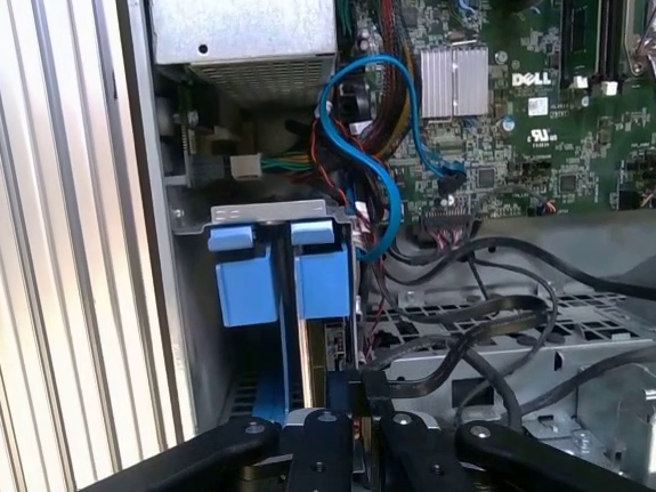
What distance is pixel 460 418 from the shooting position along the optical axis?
244 millimetres

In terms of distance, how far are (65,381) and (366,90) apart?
31.0 cm

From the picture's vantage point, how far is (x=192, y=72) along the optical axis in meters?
0.164

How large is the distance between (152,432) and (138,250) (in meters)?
0.148

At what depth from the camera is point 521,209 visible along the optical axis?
31.5cm

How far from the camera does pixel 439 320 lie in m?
0.293

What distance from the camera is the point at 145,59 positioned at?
0.147 meters

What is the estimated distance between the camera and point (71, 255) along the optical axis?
32.5 centimetres

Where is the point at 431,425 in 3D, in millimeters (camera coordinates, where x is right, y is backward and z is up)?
(25, -110, -44)

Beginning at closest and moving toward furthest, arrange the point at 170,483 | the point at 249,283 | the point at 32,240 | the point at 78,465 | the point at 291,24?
the point at 170,483
the point at 291,24
the point at 249,283
the point at 32,240
the point at 78,465

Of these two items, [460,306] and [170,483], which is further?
[460,306]

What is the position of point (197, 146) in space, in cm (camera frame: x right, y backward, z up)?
(-5.4, -18.7, 4.1)

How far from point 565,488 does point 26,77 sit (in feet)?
1.209

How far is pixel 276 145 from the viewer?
29.7 centimetres

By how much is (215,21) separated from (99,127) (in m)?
0.203

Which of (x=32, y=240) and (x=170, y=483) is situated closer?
(x=170, y=483)

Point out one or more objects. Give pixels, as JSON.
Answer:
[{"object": "disk wire", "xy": [471, 338]}]

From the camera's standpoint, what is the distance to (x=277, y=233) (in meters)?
0.184
